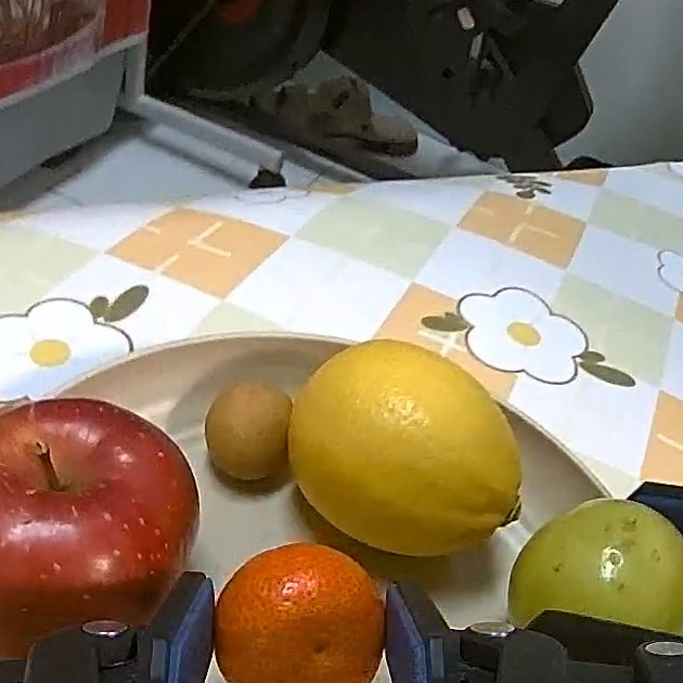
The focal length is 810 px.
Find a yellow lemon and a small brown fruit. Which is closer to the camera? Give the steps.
Yellow lemon: at (404, 443), depth: about 19.7 cm
Small brown fruit: at (249, 433), depth: about 22.8 cm
Comparison: 19.7 < 22.8
Answer: yellow lemon
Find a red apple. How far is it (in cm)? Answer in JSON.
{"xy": [55, 527], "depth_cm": 15.5}
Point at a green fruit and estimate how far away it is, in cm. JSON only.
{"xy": [604, 565], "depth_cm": 16.9}
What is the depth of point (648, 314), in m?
0.338
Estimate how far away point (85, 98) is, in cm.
113.3
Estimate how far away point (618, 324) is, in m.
0.328
